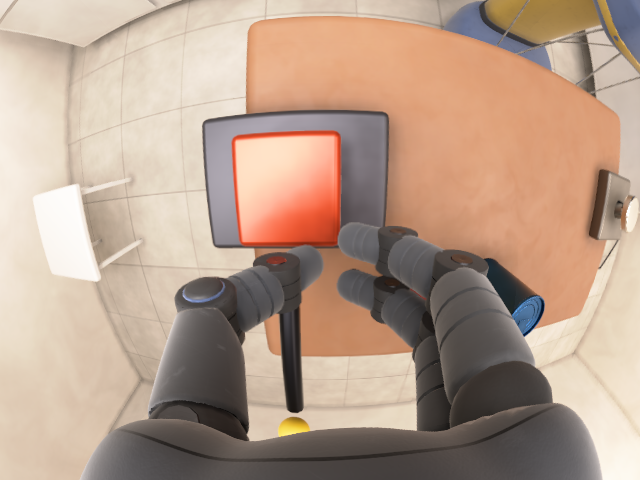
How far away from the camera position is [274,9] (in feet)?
2.400

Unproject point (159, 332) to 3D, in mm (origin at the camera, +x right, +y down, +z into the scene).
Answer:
(-1018, 587, 1304)

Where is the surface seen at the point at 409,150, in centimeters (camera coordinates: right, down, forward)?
(8.4, -8.4, 21.6)

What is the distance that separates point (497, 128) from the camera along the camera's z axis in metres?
0.202

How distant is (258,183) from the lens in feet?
0.500

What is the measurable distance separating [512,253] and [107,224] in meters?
1.648

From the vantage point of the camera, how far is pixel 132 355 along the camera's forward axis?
4.650 feet

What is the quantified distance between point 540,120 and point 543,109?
0.017 m

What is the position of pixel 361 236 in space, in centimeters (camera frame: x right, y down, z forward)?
(2.2, -0.2, 13.1)

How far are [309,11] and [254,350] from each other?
1701mm

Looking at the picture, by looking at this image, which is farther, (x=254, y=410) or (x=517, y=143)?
(x=254, y=410)

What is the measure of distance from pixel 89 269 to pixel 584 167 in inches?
55.43

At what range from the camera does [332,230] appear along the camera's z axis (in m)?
0.162

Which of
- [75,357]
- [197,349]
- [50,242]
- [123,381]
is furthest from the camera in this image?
[123,381]

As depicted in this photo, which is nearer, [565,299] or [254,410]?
[565,299]

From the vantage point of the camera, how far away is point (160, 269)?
1.145 meters

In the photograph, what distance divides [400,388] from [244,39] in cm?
211.2

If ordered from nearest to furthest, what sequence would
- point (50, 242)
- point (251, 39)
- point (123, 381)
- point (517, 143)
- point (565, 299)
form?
point (251, 39) → point (517, 143) → point (565, 299) → point (50, 242) → point (123, 381)

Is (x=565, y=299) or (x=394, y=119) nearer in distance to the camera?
(x=394, y=119)

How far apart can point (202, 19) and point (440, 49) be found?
1.159 metres

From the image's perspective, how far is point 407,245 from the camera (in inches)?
4.32

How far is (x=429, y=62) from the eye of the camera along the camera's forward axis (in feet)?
0.605

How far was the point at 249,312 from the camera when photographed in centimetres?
10.0
